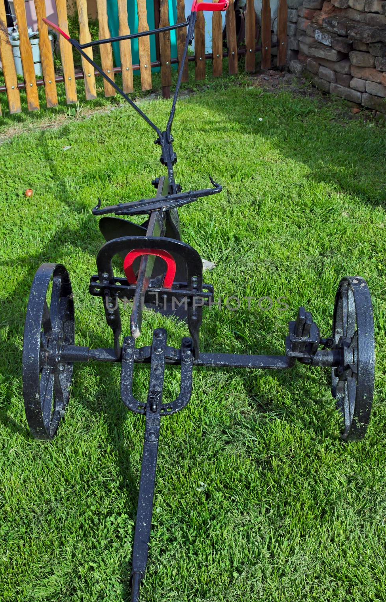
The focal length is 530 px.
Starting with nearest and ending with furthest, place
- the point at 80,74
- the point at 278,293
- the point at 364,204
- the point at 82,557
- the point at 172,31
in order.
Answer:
the point at 82,557
the point at 278,293
the point at 364,204
the point at 80,74
the point at 172,31

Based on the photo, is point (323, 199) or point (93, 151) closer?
point (323, 199)

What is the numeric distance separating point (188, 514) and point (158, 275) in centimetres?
102

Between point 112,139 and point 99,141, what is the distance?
0.43ft

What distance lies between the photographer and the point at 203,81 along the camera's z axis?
22.3 feet

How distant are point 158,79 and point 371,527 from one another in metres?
6.40

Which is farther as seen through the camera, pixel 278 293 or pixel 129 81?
pixel 129 81

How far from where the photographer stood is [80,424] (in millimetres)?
2500

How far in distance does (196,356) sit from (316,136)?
3.82m

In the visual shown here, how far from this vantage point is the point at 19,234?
3.97m

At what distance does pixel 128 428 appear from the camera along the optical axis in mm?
2476

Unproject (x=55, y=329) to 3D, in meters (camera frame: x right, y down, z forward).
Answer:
(-0.63, 0.13, 2.40)

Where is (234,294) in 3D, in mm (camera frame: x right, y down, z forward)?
(260, -43, 3284)

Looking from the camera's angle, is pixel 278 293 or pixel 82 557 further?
pixel 278 293

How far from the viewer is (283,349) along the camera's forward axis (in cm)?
290

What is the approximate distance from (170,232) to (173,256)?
591 mm

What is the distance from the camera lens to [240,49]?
272 inches

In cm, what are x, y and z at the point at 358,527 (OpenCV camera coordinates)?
(66, 91, 211)

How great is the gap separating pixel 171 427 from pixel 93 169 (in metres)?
2.99

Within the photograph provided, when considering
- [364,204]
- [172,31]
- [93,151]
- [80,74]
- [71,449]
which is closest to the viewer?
[71,449]

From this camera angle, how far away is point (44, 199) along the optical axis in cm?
443

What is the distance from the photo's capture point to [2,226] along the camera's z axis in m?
4.08

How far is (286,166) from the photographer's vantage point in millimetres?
4716
